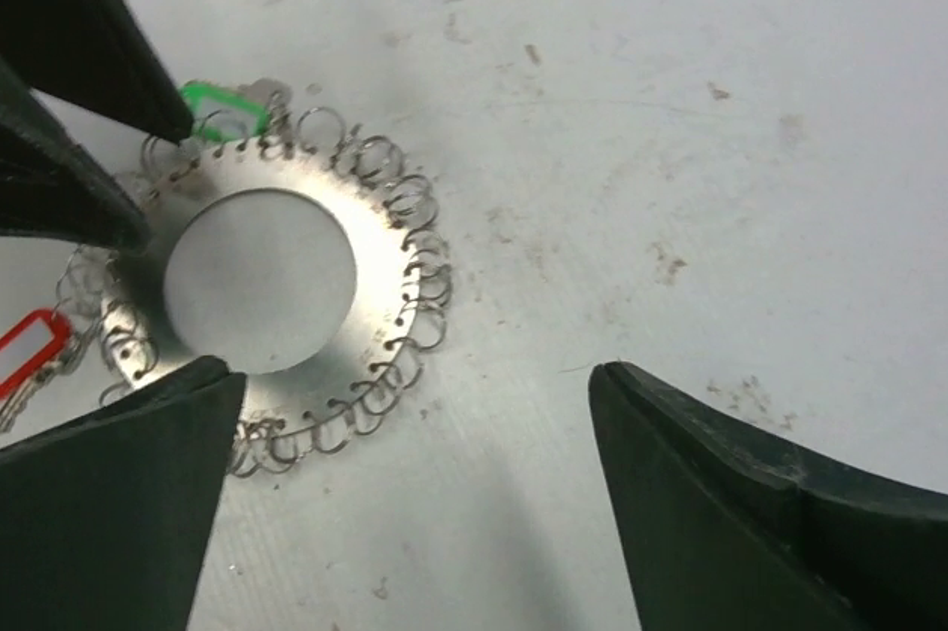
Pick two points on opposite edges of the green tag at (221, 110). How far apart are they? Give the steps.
Physical span ≈ 2.7 cm
Opposite edges: (211, 141), (229, 91)
Span in the image = √((229 - 211)² + (141 - 91)²) = 53 px
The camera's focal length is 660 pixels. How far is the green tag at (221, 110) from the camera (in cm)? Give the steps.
Depth = focal length · physical span / span in the image = 660 · 2.7 / 53 = 33.6 cm
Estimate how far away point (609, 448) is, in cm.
13.5
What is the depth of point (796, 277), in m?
0.292
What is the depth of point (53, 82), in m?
0.230
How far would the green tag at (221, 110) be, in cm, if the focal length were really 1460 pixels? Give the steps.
Depth = focal length · physical span / span in the image = 1460 · 2.7 / 53 = 74.4 cm
